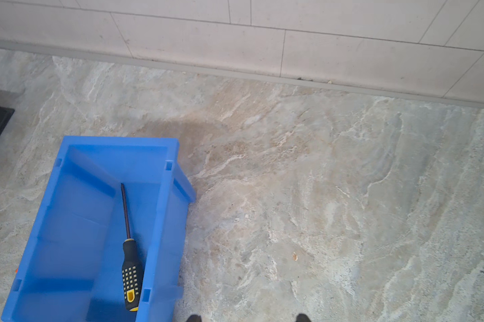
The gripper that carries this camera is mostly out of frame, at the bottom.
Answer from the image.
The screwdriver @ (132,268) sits 12 in from the camera.
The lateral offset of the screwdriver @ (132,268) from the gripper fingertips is 6 in left.
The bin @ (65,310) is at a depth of 11 in.
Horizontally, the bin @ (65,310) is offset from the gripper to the left.
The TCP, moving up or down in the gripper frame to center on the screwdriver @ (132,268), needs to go 6 in down.
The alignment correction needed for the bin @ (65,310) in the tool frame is 9 in left and 7 in down.
